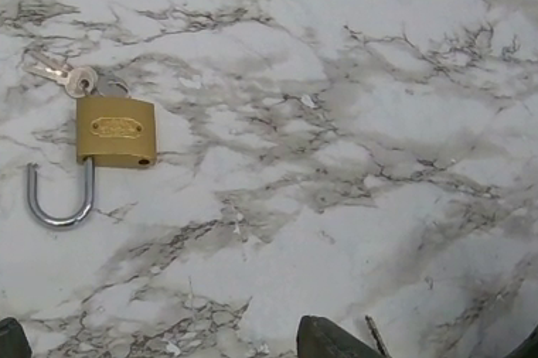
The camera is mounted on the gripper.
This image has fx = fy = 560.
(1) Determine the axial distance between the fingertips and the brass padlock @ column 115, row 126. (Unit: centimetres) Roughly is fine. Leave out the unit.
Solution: 19
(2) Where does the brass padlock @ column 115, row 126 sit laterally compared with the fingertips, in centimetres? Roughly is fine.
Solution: left by 3
